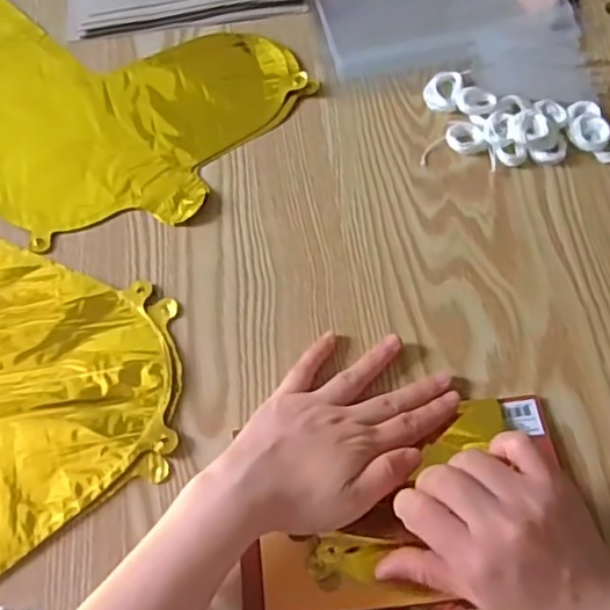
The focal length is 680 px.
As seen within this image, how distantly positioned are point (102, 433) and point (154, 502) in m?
0.06

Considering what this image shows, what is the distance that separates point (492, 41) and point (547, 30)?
46 millimetres

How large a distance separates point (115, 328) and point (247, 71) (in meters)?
0.24

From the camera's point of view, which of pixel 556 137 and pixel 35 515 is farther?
pixel 556 137

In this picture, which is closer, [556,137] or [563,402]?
[563,402]

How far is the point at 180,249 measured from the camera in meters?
0.49

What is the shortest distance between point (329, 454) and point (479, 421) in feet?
0.34

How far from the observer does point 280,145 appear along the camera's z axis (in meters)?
0.52

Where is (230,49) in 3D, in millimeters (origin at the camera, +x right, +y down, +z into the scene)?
(-63, -214, 557)

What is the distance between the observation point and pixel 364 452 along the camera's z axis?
1.285 ft

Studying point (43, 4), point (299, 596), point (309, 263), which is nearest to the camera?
point (299, 596)

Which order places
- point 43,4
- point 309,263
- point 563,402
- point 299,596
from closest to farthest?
point 299,596, point 563,402, point 309,263, point 43,4

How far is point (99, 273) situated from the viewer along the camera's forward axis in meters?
0.48

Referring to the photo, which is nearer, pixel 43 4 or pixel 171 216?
pixel 171 216

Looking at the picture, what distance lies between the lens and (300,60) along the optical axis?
55.2 cm

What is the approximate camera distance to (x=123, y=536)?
41.5 centimetres

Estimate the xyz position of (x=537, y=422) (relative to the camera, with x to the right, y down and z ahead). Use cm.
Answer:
(14.2, 7.1, 42.8)

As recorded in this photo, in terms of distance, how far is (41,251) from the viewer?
492mm

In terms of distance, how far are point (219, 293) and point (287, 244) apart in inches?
2.38

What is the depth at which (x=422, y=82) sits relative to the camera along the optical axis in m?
0.54

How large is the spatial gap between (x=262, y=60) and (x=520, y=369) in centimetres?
31.4

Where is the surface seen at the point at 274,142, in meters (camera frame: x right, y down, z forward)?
(-0.024, -0.127, 0.522)

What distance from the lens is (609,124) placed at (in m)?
0.50
